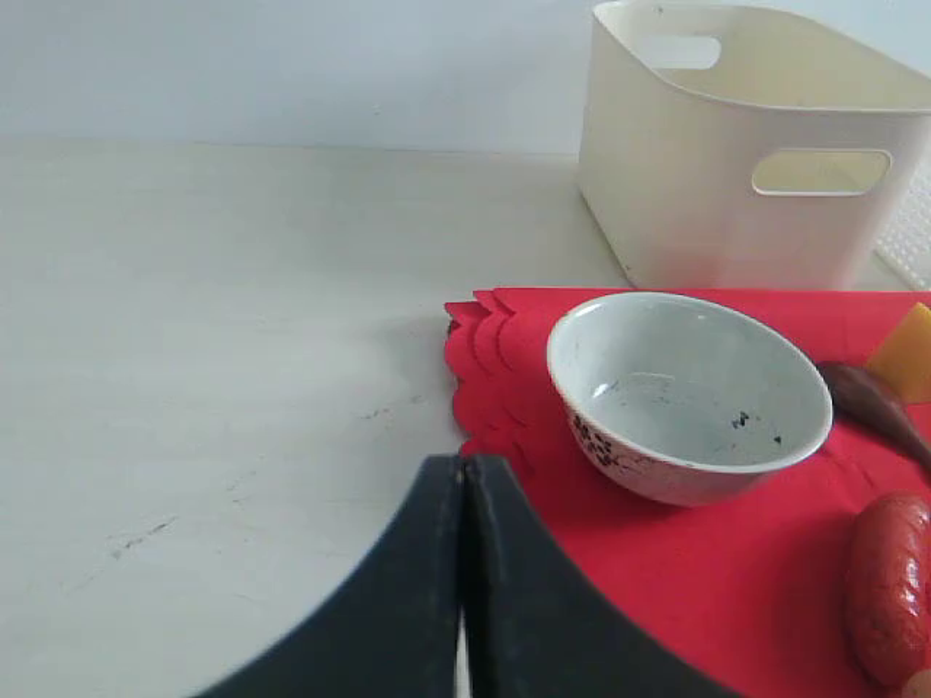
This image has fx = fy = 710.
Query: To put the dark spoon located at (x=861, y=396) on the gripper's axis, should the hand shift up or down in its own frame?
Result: Down.
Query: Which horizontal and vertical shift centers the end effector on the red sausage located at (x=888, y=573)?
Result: 6 inches to the right and 5 inches down.
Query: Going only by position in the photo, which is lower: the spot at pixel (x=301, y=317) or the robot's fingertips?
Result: The robot's fingertips.
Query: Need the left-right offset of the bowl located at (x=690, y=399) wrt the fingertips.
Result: 5 inches to the right.
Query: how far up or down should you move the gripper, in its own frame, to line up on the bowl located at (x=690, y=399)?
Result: 4 inches down.
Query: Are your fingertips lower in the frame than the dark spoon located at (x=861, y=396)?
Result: Yep.
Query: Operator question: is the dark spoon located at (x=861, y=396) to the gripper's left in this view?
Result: Nope.
